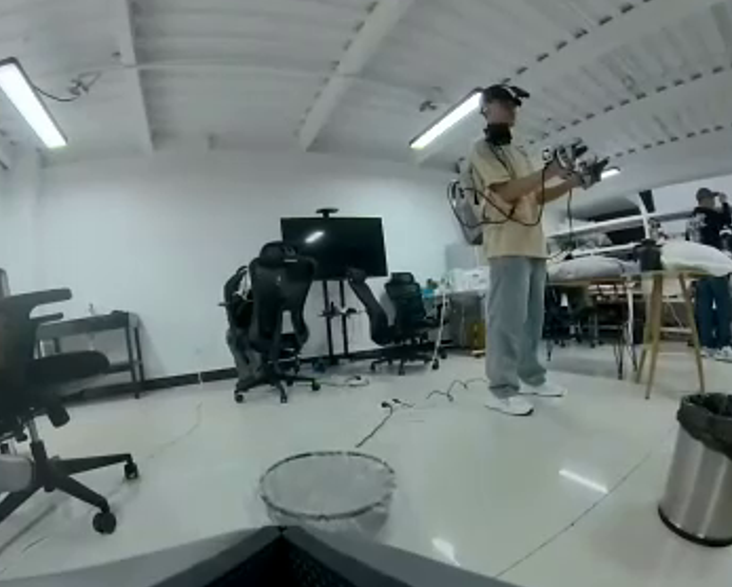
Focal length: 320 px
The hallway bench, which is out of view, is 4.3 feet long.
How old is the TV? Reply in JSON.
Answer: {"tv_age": null, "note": "can't tell from the photo"}
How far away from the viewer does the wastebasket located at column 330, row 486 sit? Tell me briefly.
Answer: Estimated at 51 cm.
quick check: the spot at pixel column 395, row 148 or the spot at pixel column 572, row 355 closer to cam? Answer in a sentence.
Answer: The nearer one is the spot at pixel column 572, row 355.
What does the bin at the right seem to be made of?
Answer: Shiny metal
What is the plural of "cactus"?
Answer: Cacti or cactuses
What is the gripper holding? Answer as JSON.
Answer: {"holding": null}
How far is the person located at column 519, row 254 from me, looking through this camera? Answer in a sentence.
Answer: Its depth is about 164 cm.
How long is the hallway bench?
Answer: 4.3 feet
